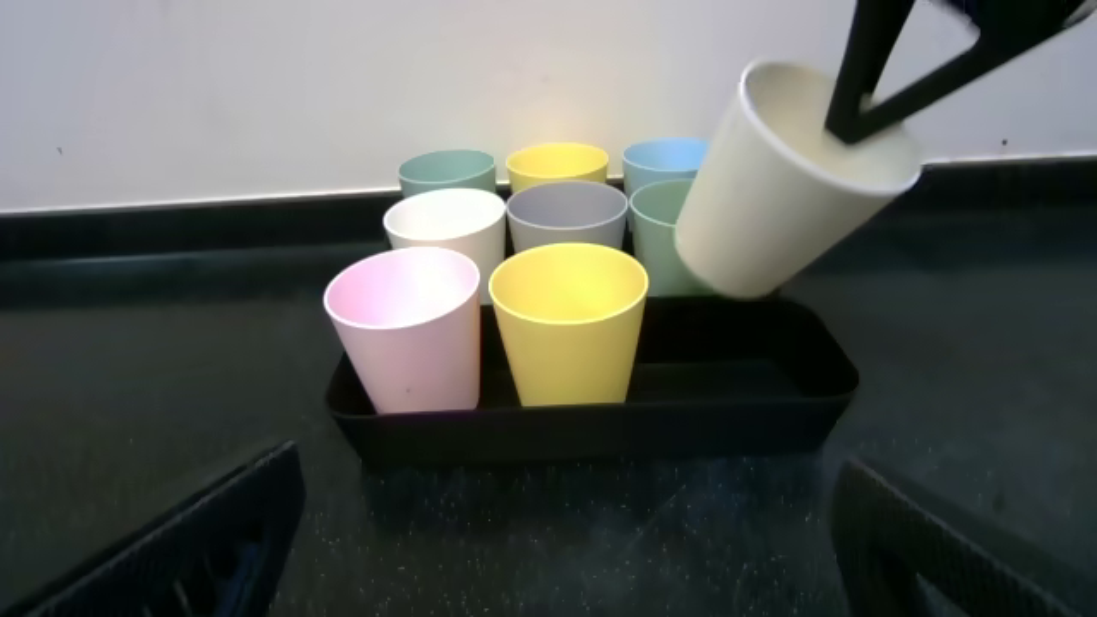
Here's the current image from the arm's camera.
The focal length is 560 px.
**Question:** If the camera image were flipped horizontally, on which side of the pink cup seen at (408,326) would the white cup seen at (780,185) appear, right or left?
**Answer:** Left

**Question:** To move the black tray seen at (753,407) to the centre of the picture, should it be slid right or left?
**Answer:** Left

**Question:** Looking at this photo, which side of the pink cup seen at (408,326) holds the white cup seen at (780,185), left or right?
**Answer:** Right

